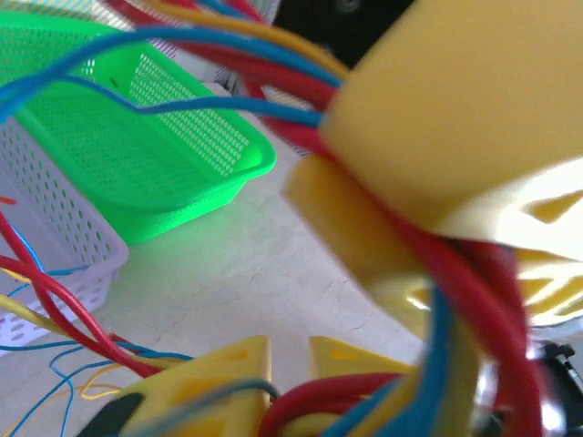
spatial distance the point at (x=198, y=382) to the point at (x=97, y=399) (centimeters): 27
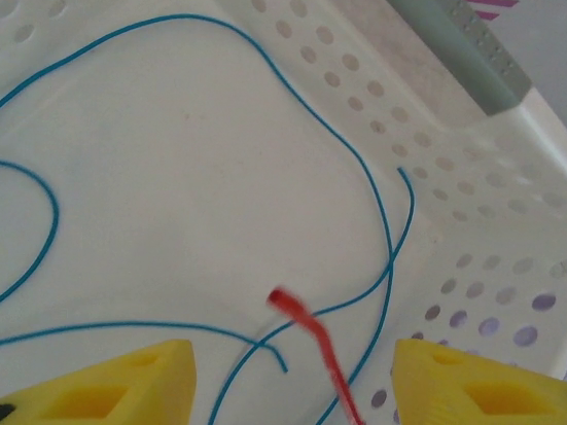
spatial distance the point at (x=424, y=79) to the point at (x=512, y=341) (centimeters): 10
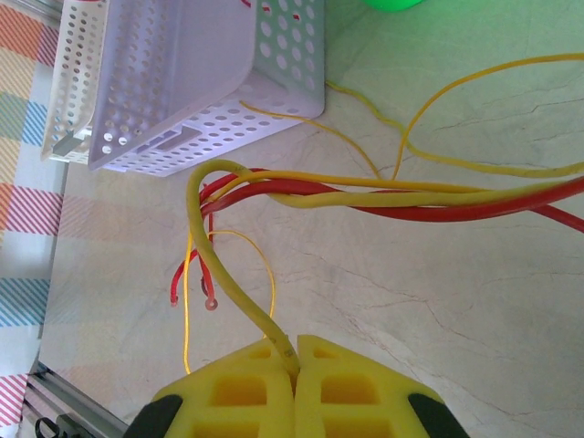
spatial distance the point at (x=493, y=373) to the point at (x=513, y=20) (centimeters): 18
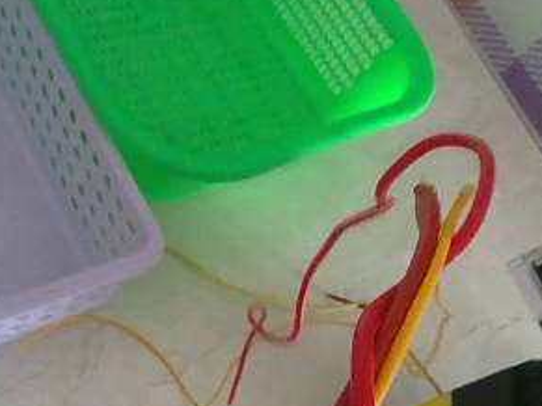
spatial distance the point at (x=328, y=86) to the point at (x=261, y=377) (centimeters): 25
